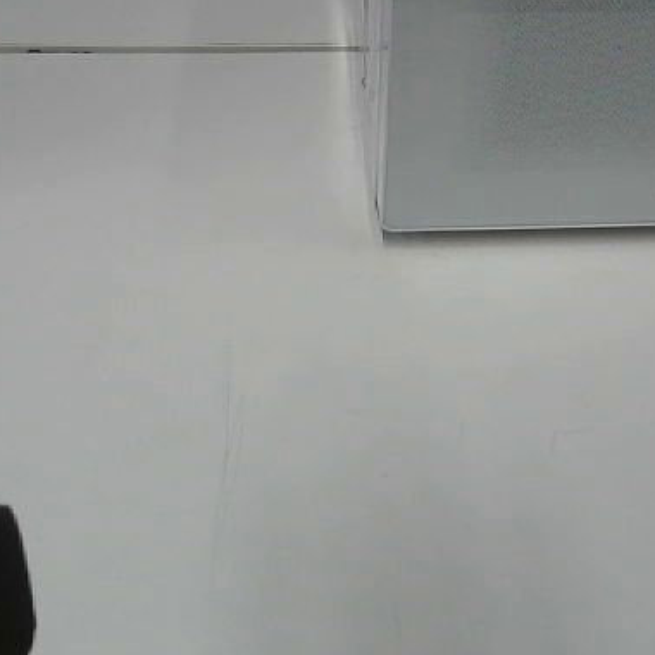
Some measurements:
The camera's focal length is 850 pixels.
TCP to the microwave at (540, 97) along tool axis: 0.389 meters.
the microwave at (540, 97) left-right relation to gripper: Right.
